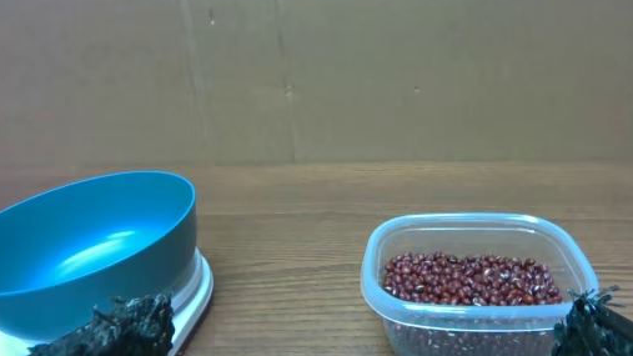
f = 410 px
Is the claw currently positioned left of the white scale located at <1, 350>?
No.
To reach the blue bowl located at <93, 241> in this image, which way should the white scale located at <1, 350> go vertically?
Up.
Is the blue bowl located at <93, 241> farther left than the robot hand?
Yes.
